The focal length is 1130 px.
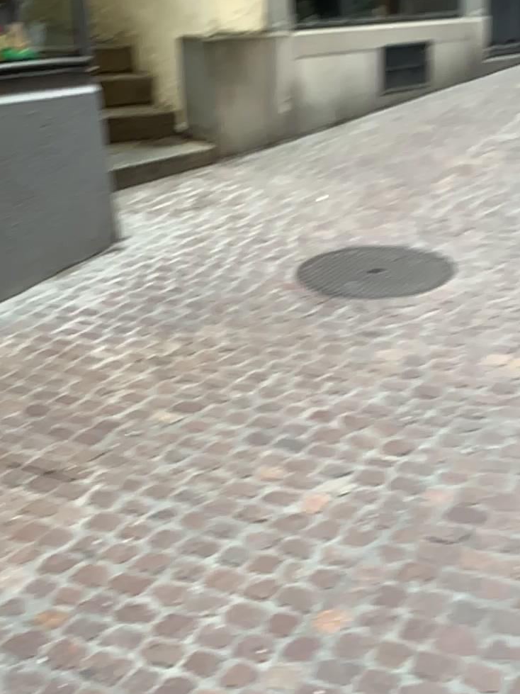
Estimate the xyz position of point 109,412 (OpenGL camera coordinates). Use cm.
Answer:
(-51, -23, -385)

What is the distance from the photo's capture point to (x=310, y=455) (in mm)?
3437

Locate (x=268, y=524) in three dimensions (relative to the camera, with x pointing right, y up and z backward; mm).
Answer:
(23, -489, -3068)

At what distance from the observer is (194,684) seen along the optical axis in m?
2.45

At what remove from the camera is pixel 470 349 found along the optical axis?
4144 millimetres

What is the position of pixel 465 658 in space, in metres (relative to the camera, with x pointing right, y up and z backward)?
(0.45, -0.69, -2.44)

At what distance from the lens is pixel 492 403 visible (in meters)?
3.69

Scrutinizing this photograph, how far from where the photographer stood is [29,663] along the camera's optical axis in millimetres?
2564

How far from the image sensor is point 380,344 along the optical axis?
425 centimetres

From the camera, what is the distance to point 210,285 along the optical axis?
16.4 feet

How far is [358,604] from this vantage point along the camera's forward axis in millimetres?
2680

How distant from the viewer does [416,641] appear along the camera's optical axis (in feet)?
8.26
